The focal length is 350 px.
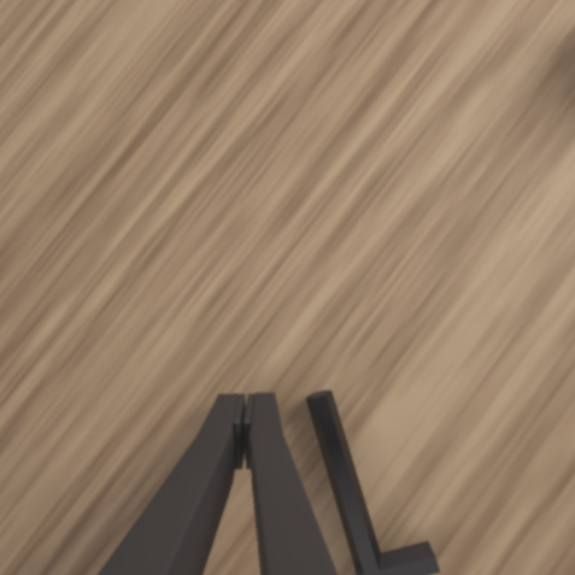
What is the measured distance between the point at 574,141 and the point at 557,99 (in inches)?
0.64

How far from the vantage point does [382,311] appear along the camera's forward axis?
0.392 ft

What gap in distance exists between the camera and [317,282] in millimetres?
122

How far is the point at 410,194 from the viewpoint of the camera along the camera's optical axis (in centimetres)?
12.5

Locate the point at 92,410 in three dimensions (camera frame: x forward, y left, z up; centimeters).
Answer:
(11.9, 6.8, -4.3)

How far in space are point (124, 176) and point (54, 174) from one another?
0.092 ft

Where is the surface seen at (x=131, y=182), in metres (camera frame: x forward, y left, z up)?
(0.131, 0.058, 0.039)

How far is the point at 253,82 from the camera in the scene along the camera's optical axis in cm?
13.4

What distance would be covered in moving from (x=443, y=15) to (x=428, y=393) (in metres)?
0.136

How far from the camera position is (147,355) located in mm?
121

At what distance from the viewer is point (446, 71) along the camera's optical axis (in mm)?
131

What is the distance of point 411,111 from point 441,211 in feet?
0.126

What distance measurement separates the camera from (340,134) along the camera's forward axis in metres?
0.129

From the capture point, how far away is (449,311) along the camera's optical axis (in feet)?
0.389

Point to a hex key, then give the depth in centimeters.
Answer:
(356, 508), 10.4 centimeters
